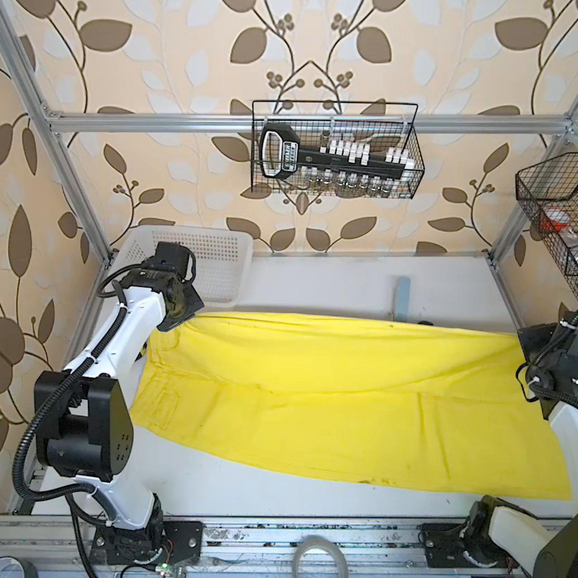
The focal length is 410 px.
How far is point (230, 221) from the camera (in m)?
1.183
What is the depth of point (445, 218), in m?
1.167
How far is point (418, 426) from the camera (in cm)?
89.5
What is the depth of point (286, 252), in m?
1.264
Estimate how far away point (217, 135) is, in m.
0.975
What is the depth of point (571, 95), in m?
0.895
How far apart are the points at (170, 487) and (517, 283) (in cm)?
108.5
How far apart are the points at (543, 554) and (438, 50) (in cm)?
87.5
